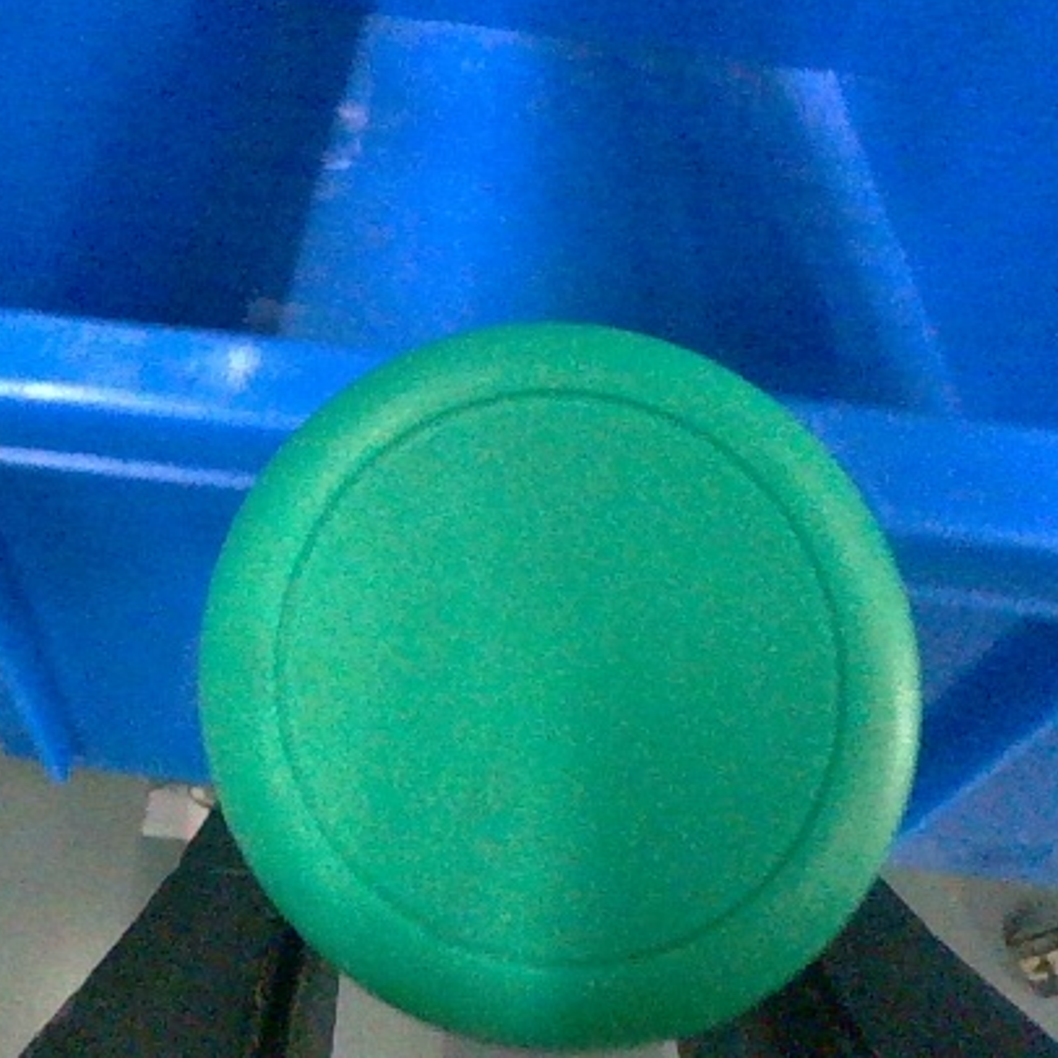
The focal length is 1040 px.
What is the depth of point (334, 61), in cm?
53.7
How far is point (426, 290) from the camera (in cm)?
43.4
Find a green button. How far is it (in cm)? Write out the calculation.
Position in the image: (561, 681)
Edges: (199, 687), (918, 687)
Size in the image = 918 − 199 = 719 px
Physical size ≈ 4.5 cm
Depth = focal length × physical size ÷ size in the image = 1040 × 4.5 ÷ 719 = 6.5 cm
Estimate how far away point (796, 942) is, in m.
0.06
